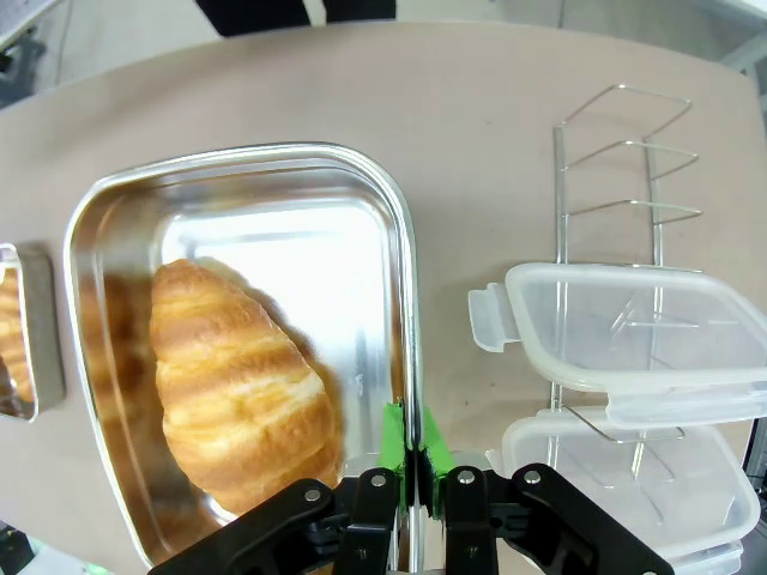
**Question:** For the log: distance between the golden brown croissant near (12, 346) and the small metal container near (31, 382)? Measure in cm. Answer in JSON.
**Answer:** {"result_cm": 5.6}

